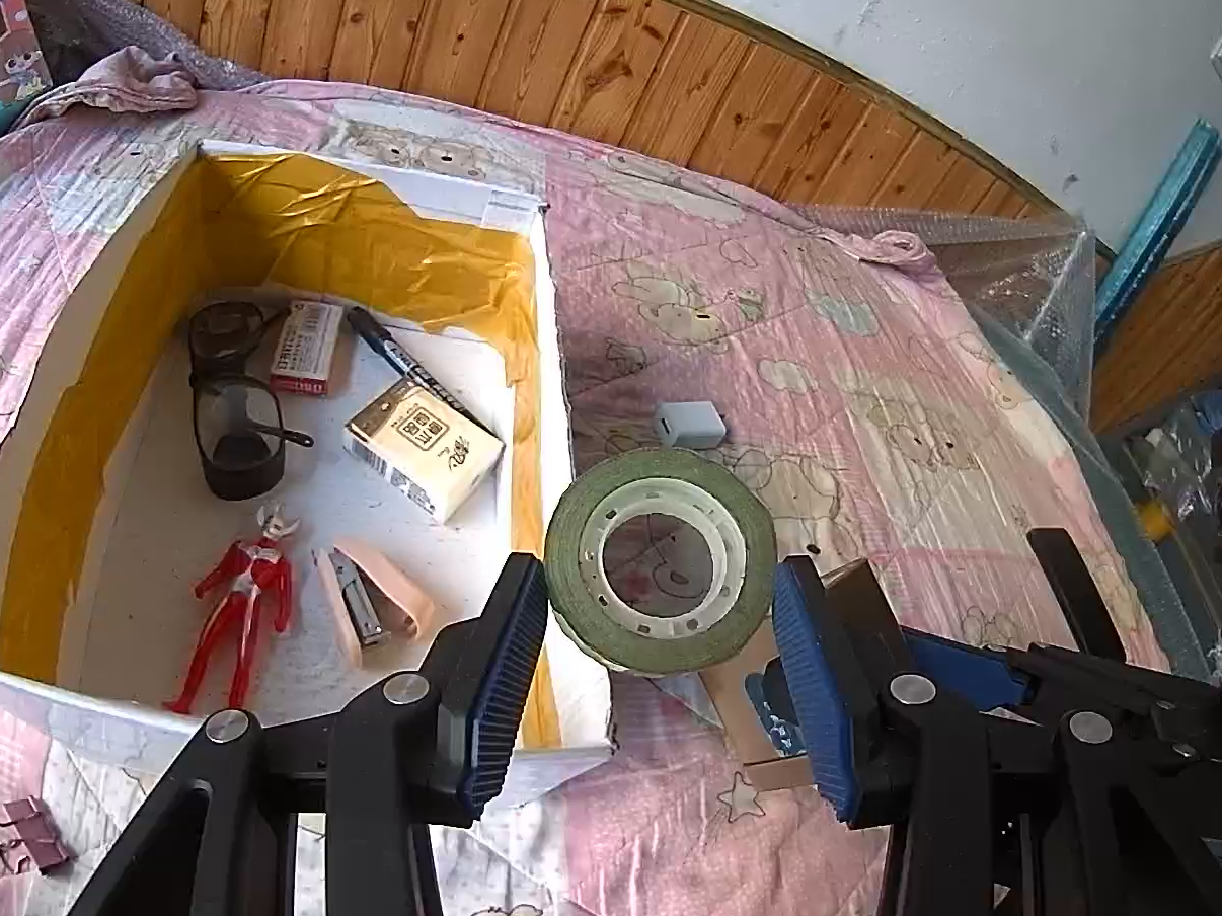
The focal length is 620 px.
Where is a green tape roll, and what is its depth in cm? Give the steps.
Position in the image: (638, 482)
Endpoints: (661, 449), (661, 674)
Span in the image = 674 - 449 = 225 px
Actual span: about 4.7 cm
Depth = focal length * actual span / span in the image = 620 * 4.7 / 225 = 13.0 cm
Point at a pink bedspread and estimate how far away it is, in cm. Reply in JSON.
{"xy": [672, 899], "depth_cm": 22.6}
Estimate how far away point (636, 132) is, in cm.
70.9
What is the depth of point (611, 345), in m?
0.479
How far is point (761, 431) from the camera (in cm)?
49.0
